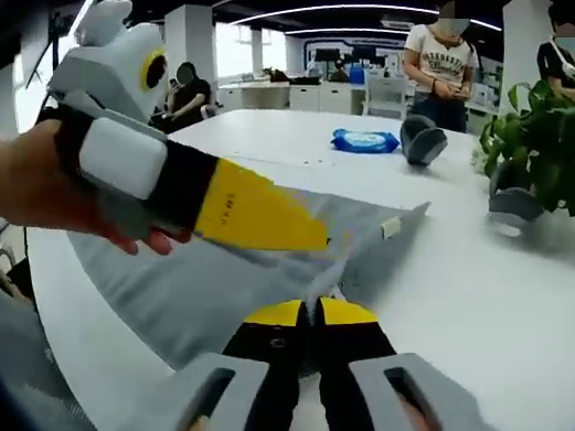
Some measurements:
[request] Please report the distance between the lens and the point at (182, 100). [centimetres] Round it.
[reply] 205cm.
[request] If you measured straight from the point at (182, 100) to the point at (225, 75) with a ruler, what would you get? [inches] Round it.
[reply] 139in.
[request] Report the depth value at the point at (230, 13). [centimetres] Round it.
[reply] 398cm.
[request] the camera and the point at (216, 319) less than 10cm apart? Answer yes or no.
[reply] No.
